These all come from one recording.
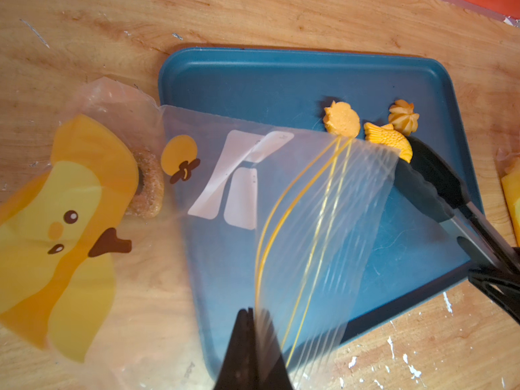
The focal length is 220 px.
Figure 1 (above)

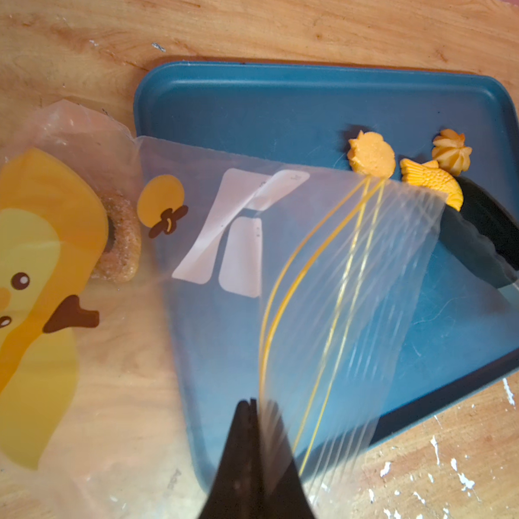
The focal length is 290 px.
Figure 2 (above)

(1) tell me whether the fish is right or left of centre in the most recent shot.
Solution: Right
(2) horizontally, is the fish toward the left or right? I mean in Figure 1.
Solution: Right
